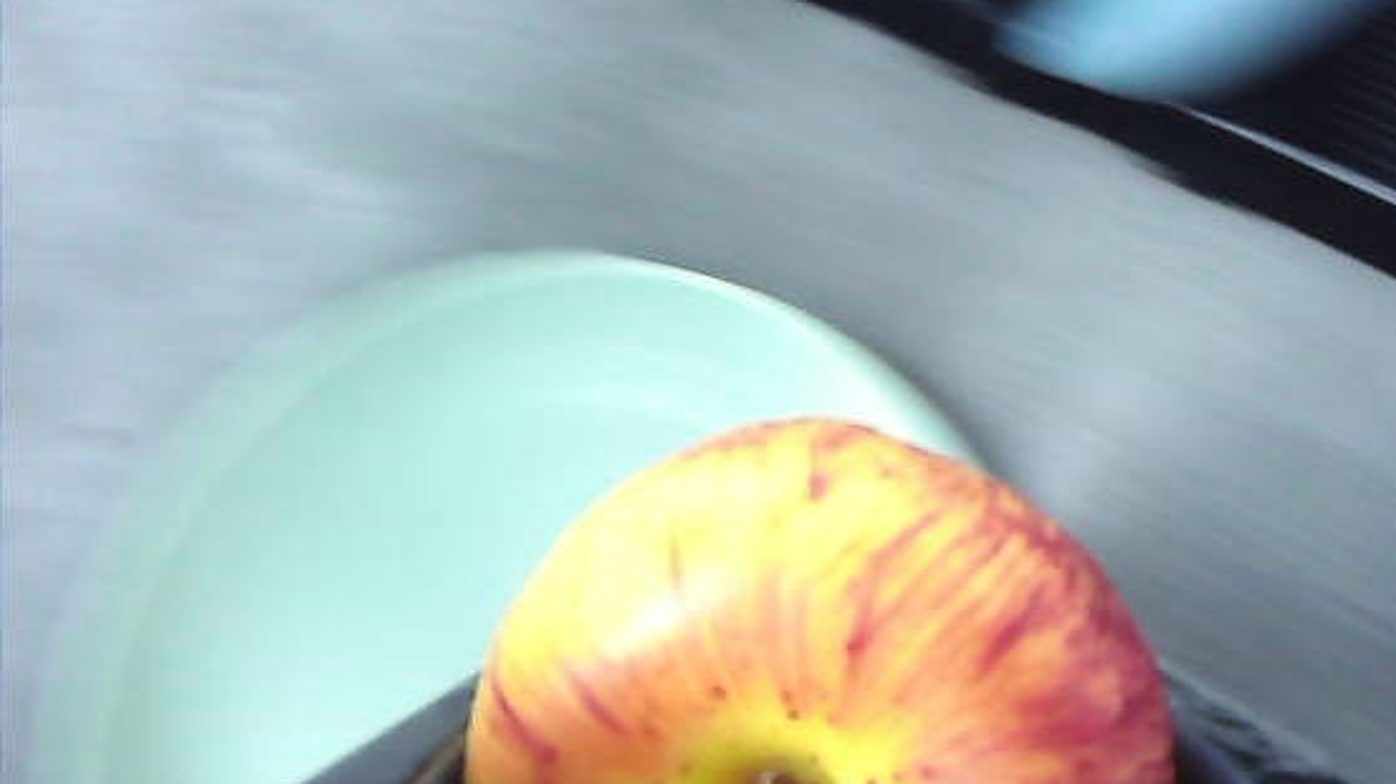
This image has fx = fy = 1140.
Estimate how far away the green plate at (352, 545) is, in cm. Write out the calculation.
Real span ≈ 19.9 cm
Edges: (47, 679), (795, 309)
Span in the image = √((795 - 47)² + (679 - 309)²) = 835 px
Distance = focal length × real span / span in the image = 1140 × 19.9 / 835 = 27.2 cm
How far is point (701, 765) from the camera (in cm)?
9.1
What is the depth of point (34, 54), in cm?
35.0
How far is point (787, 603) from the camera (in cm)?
9.0
